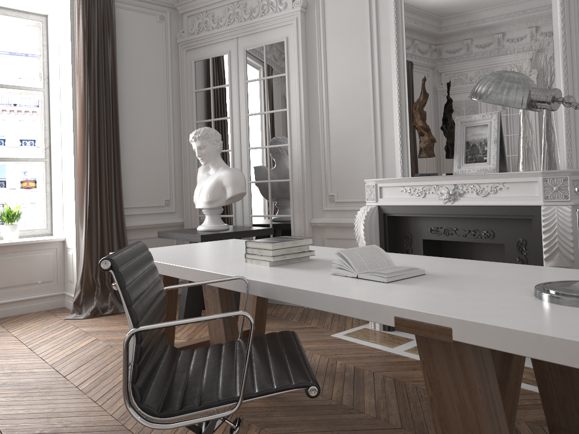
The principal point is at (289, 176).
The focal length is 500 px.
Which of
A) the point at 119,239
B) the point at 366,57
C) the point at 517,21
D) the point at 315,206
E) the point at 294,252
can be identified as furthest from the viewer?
the point at 119,239

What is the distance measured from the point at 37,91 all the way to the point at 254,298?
3.59 meters

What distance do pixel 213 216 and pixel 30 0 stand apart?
284 cm

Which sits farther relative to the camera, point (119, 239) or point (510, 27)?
point (119, 239)

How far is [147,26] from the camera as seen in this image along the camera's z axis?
5.31 m

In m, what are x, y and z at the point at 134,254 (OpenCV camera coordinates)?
(-0.49, 0.25, 1.58)

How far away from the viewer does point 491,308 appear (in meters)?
1.34

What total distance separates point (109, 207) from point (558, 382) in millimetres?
4086

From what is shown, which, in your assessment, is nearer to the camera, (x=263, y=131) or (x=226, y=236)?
(x=226, y=236)

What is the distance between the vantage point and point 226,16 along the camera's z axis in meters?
5.07

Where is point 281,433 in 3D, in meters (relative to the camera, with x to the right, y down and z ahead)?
(-0.03, 1.15, 2.23)

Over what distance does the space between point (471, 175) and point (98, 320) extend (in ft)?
10.9

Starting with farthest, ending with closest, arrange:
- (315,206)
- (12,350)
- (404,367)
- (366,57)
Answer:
(315,206) > (366,57) > (12,350) > (404,367)

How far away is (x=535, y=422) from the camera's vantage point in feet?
7.37

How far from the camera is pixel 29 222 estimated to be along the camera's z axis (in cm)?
763

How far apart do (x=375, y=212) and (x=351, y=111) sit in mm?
1059

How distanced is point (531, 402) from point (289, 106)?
3.08 m

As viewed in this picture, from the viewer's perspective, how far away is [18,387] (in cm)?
288

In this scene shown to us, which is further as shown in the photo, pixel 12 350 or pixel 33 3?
pixel 33 3

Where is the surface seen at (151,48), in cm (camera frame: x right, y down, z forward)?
(-147, -136, 533)

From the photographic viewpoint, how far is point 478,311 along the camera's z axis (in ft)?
4.31

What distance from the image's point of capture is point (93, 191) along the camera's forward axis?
4728 mm

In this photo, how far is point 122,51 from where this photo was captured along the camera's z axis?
5123 mm
